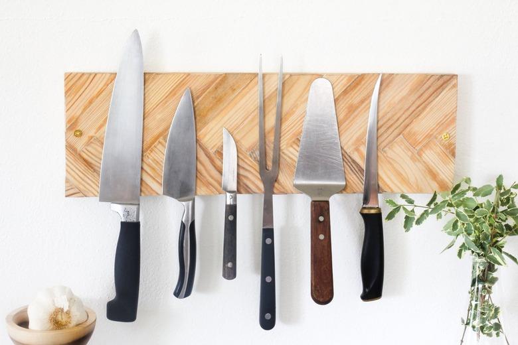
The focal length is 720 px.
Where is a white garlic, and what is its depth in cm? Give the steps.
Location: (56, 310)
Opposite edges: (27, 313), (84, 306)
Apparent size = sqrt((84 - 27)^2 + (313 - 306)^2) = 57 px
Real size: about 6.1 cm
Depth = focal length * real size / apparent size = 720 * 6.1 / 57 = 77.1 cm
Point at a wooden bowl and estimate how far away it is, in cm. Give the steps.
Location: (48, 336)
Opposite edges: (7, 329), (92, 332)
Apparent size = sqrt((92 - 7)^2 + (332 - 329)^2) = 85 px
Real size: about 9.0 cm
Depth = focal length * real size / apparent size = 720 * 9.0 / 85 = 76.2 cm
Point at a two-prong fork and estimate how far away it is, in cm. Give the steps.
Location: (267, 202)
Opposite edges: (261, 59), (267, 328)
Apparent size = sqrt((267 - 261)^2 + (328 - 59)^2) = 269 px
Real size: about 30.9 cm
Depth = focal length * real size / apparent size = 720 * 30.9 / 269 = 82.7 cm
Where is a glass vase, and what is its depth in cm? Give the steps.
Location: (483, 307)
Opposite edges: (481, 257), (483, 344)
Apparent size = sqrt((483 - 481)^2 + (344 - 257)^2) = 87 px
Real size: about 9.8 cm
Depth = focal length * real size / apparent size = 720 * 9.8 / 87 = 81.1 cm
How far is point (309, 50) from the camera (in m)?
0.855
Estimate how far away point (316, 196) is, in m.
0.830
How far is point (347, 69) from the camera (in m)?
0.858
